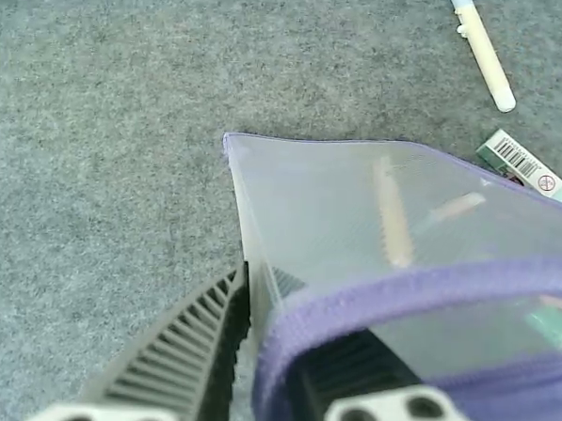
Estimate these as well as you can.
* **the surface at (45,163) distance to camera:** 30.0 cm
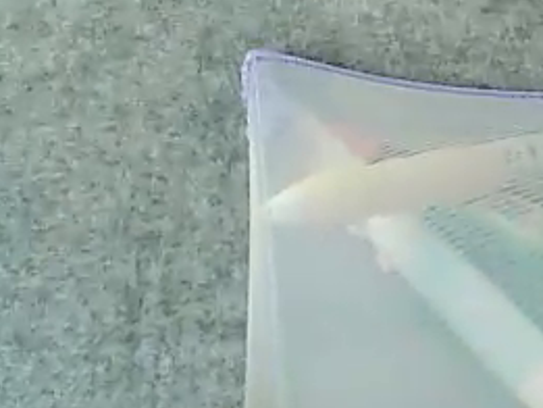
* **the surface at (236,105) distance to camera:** 28.4 cm
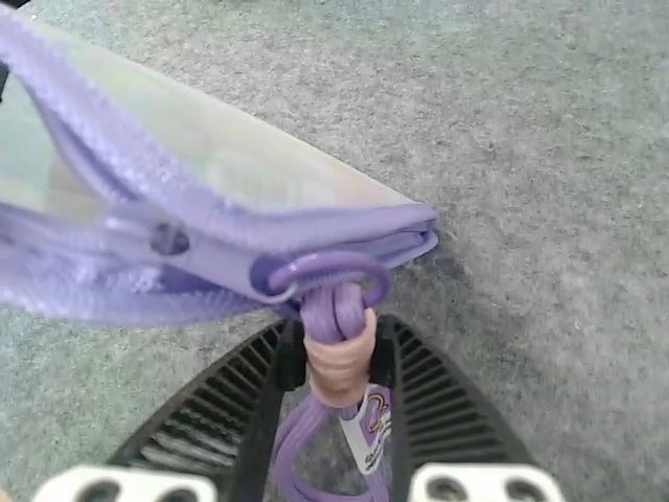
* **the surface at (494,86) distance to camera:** 30.4 cm
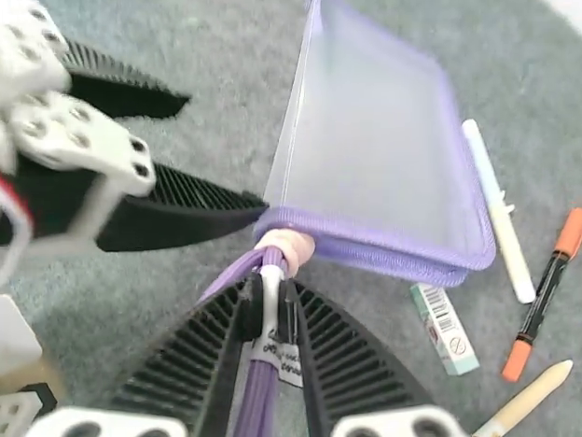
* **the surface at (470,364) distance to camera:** 25.3 cm
